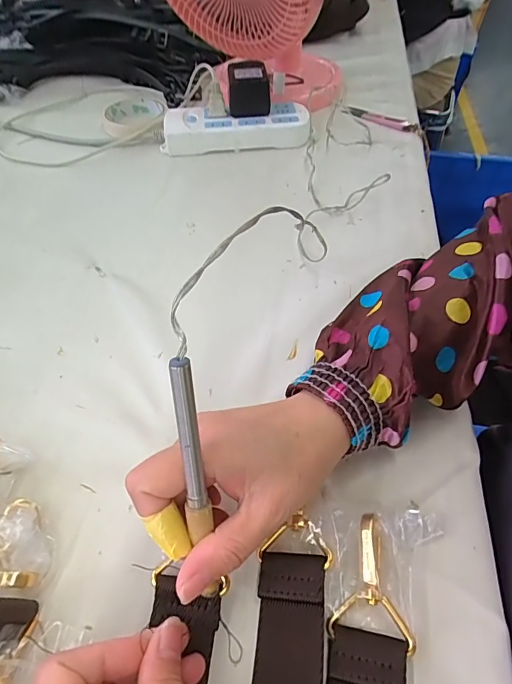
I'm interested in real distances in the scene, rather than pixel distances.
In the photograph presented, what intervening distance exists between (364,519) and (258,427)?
0.092 metres

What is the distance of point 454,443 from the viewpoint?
0.900ft

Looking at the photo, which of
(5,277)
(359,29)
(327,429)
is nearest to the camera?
(327,429)

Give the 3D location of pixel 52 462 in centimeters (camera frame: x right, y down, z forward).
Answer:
(-13.5, 8.0, 27.4)

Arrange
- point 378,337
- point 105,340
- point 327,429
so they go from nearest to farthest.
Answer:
point 327,429 → point 378,337 → point 105,340

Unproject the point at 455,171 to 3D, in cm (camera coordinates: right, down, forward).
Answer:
(50.3, -43.1, 104.4)

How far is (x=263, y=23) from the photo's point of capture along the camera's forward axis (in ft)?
1.720

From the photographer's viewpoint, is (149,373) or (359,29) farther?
(359,29)

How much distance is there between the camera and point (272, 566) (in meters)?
0.226

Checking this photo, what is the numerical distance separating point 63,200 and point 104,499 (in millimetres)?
353

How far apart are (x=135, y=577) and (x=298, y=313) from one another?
0.223 meters

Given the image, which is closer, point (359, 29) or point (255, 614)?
point (255, 614)

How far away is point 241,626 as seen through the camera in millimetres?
217

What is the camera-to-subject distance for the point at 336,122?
0.564 metres

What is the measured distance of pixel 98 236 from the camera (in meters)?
0.419

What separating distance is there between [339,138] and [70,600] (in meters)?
0.534

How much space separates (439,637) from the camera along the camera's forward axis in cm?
21.0

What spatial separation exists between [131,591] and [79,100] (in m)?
0.680

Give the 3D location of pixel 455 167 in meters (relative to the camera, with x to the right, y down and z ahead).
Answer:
(0.504, -0.440, 1.046)

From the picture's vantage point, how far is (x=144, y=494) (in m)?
0.185

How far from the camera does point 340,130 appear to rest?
0.546m

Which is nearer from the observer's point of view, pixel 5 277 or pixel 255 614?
pixel 255 614

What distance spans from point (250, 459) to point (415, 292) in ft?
0.558
